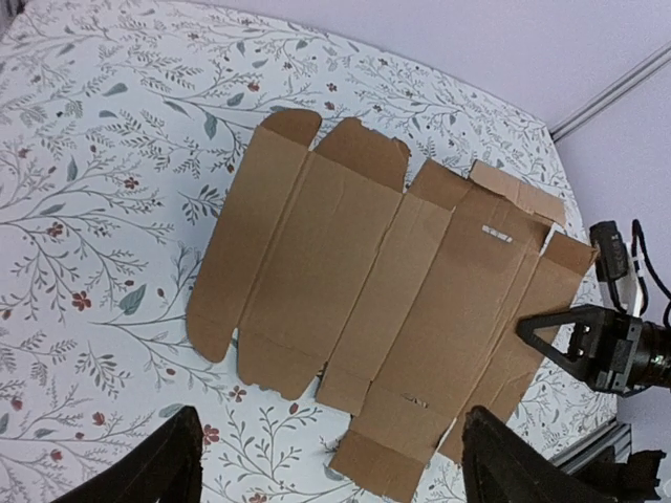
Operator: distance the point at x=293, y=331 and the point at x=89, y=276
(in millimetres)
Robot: Approx. 194 mm.
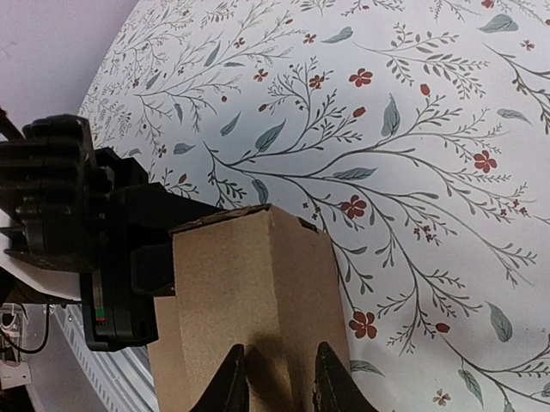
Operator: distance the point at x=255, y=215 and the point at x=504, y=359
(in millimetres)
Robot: Approx. 160 mm.
